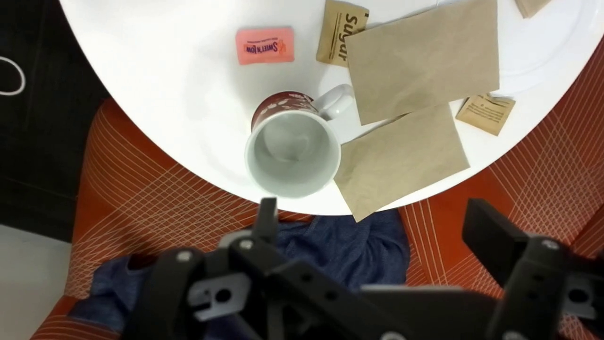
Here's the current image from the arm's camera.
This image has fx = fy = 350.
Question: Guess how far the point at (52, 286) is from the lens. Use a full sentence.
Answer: The distance between the lens and the point at (52, 286) is 99.4 centimeters.

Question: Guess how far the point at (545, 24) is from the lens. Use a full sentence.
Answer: The distance between the lens and the point at (545, 24) is 39.7 centimeters.

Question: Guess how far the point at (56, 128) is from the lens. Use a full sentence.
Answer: The distance between the lens and the point at (56, 128) is 114.6 centimeters.

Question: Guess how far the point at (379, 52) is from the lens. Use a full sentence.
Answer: The distance between the lens and the point at (379, 52) is 39.2 centimeters.

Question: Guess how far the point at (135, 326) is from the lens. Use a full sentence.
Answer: The distance between the lens and the point at (135, 326) is 8.1 centimeters.

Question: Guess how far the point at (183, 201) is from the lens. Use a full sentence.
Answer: The distance between the lens and the point at (183, 201) is 74.2 centimeters.

